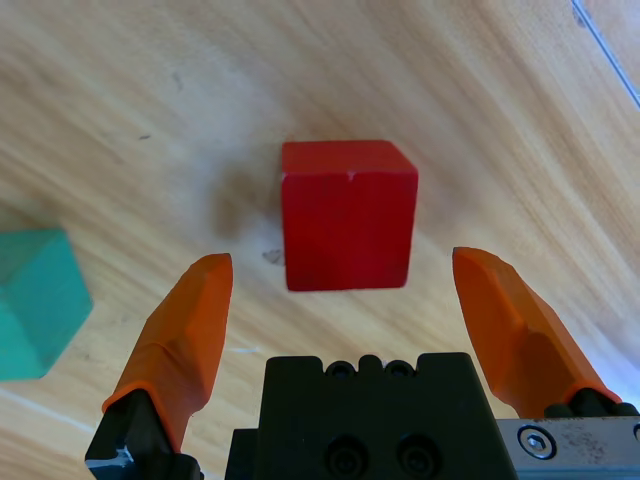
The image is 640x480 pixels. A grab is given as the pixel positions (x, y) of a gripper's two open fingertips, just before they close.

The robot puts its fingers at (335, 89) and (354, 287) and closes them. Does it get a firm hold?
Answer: Yes

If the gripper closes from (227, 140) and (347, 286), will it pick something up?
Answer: Yes

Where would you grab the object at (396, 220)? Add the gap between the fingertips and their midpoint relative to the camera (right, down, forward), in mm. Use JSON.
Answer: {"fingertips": [[244, 207], [427, 194]], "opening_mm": 68, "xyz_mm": [7, -16, 145]}

